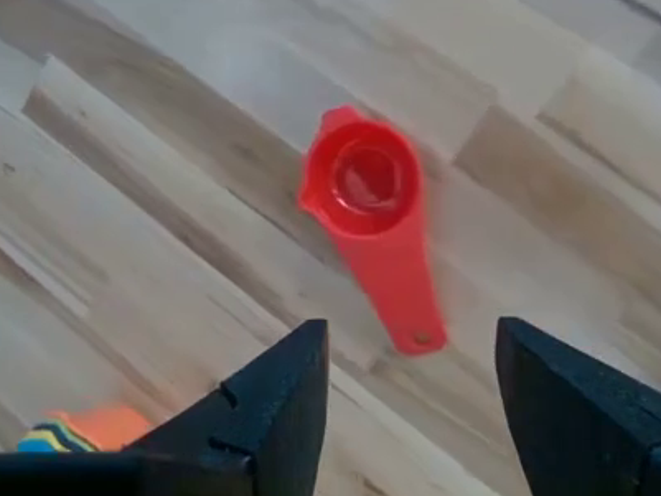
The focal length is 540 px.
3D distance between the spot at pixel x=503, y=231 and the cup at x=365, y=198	76mm
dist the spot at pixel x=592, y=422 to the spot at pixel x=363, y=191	230mm
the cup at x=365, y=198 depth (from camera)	291mm
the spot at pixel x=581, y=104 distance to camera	261mm
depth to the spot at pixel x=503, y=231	278mm
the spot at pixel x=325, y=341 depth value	98mm
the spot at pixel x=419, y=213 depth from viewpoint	263mm
